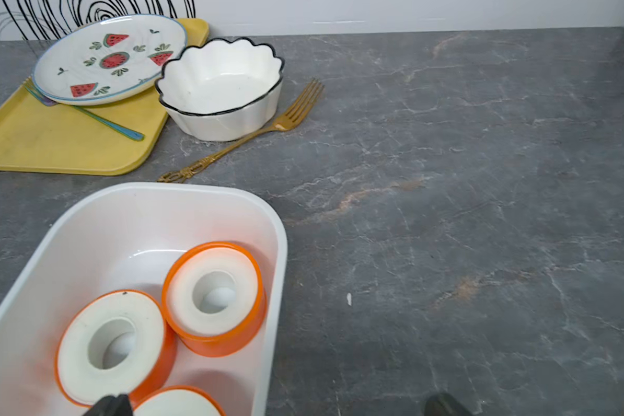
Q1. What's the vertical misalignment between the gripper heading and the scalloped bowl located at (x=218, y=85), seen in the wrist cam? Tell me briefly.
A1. Target offset 1.0 inches up.

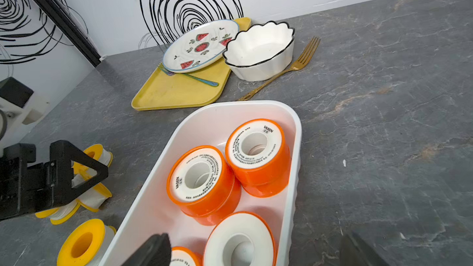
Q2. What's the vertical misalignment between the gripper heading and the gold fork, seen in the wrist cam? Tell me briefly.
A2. Target offset 0.4 inches up.

